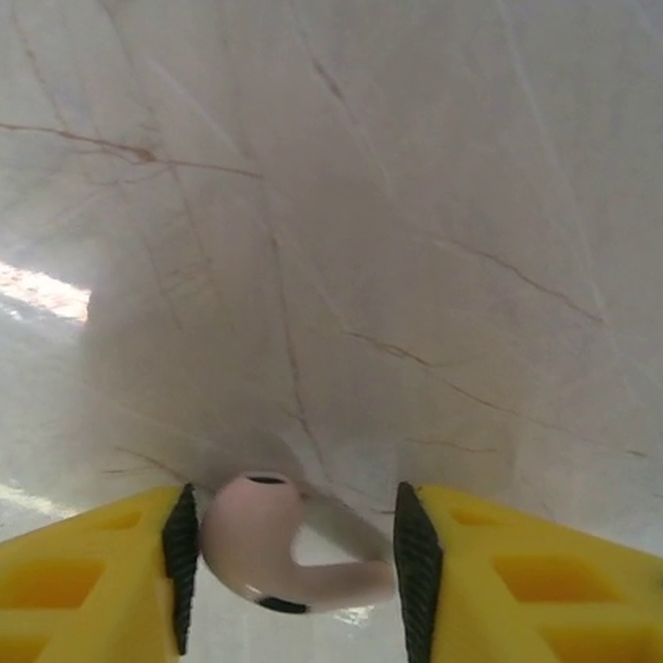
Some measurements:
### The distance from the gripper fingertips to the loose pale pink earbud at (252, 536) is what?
About 0.9 centimeters

